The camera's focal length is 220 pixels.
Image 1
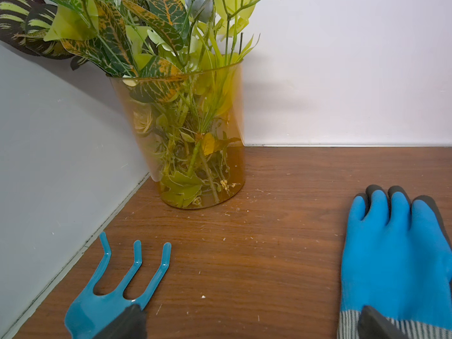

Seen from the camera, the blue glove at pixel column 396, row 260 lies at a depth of 19.1 cm.
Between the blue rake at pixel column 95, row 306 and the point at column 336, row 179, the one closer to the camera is the blue rake at pixel column 95, row 306.
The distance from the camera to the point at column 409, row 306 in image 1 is 15.5 cm.
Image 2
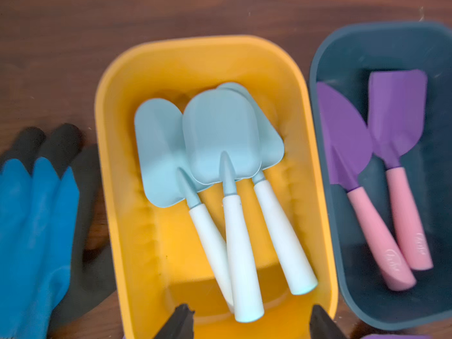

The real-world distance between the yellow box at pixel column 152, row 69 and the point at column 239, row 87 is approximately 8.0 cm.
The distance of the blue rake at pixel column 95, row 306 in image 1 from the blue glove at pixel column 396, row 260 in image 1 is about 29.5 cm.
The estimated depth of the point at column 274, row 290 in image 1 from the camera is 20.5 cm.
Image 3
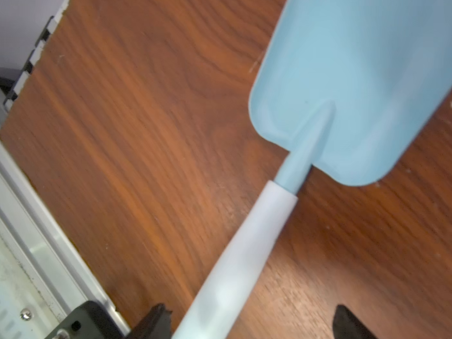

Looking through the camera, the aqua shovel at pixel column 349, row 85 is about 10.3 cm away.
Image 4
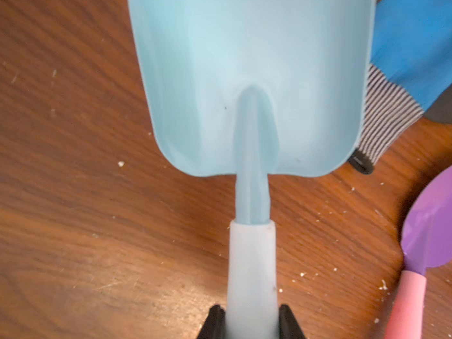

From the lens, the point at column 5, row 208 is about 13.7 cm away.
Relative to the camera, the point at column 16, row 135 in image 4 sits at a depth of 13.9 cm.
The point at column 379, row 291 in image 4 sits 17.5 cm from the camera.
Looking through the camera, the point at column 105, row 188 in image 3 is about 16.9 cm away.
